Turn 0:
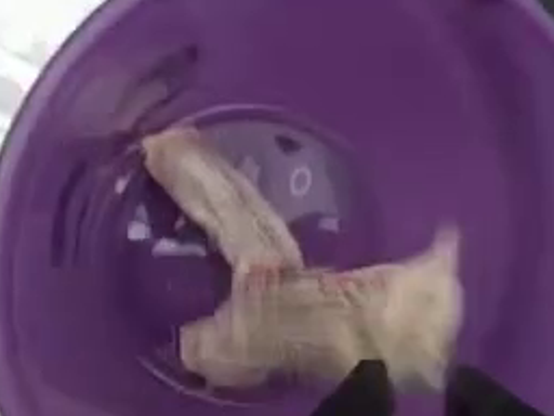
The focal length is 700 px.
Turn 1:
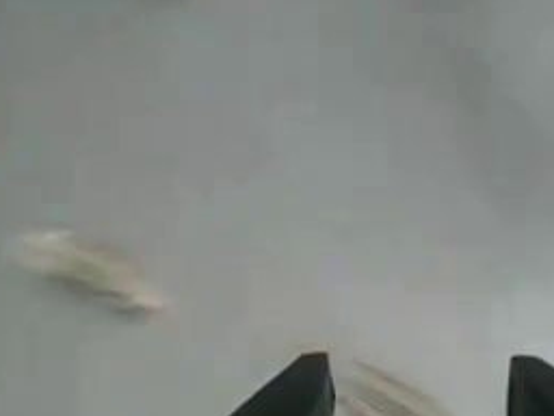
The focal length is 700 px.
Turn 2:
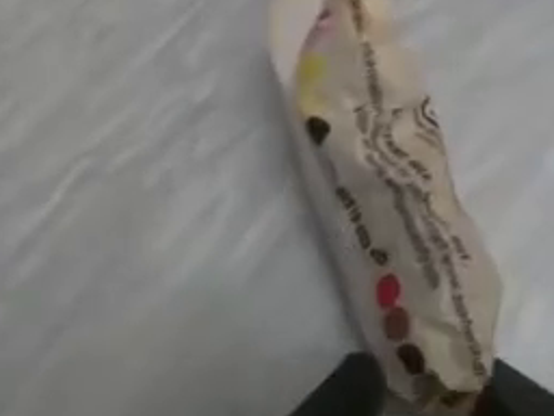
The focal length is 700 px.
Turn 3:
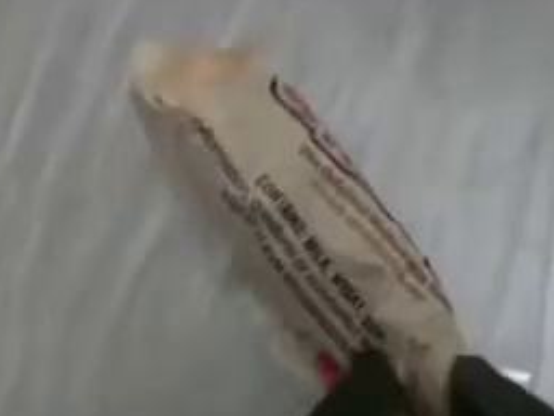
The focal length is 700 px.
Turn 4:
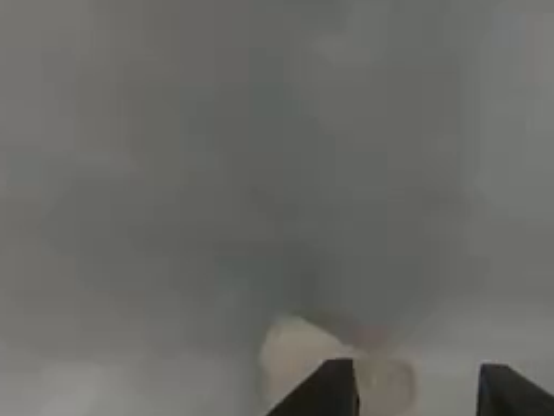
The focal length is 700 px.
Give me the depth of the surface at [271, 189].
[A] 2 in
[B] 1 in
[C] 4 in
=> [C] 4 in
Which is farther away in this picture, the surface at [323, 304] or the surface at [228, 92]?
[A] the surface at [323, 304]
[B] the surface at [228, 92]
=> [A] the surface at [323, 304]
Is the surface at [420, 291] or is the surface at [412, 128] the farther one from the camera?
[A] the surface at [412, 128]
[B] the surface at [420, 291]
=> [B] the surface at [420, 291]
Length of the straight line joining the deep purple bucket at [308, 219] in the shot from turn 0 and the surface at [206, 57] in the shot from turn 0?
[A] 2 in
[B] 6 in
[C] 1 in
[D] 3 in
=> [D] 3 in
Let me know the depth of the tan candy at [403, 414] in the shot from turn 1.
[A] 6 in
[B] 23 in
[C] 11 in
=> [C] 11 in
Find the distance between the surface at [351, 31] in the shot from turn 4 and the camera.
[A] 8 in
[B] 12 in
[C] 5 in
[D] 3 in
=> [D] 3 in
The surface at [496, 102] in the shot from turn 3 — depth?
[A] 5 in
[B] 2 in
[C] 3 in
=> [A] 5 in
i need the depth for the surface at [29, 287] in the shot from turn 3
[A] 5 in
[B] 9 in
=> [A] 5 in
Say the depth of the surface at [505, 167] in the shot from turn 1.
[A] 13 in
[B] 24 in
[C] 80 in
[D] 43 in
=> [A] 13 in
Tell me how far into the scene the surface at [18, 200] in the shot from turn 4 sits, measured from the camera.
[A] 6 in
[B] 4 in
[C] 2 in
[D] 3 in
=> [B] 4 in
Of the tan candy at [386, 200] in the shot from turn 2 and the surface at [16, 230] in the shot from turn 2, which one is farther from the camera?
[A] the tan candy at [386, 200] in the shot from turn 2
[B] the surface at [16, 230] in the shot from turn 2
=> [B] the surface at [16, 230] in the shot from turn 2
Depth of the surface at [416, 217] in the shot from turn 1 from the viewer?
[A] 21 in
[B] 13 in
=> [B] 13 in
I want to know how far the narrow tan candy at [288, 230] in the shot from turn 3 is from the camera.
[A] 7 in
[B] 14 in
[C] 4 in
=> [C] 4 in
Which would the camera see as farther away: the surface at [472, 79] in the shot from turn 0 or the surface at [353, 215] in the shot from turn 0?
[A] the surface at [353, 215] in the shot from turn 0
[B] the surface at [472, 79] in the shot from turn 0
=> [A] the surface at [353, 215] in the shot from turn 0
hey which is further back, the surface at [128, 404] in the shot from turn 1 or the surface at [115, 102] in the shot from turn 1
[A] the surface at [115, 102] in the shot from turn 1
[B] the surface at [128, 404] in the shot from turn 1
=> [A] the surface at [115, 102] in the shot from turn 1
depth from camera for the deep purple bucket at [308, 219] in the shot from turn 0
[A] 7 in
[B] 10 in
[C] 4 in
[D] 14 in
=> [B] 10 in
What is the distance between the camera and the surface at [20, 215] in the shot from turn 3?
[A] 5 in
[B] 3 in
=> [A] 5 in
